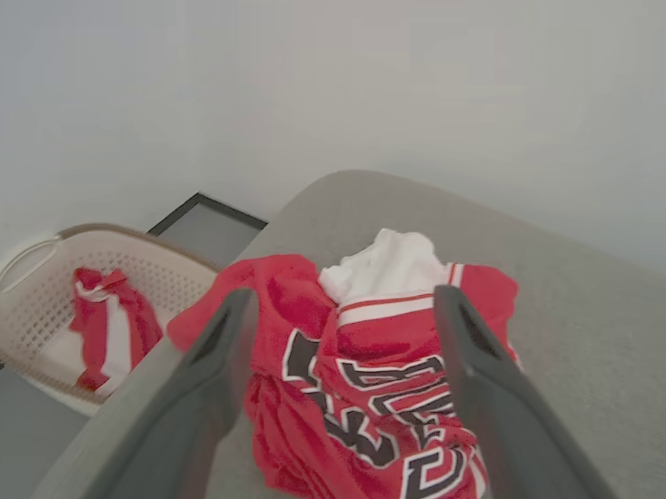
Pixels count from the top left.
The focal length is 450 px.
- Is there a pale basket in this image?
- Yes
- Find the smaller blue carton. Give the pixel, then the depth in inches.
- Not in view
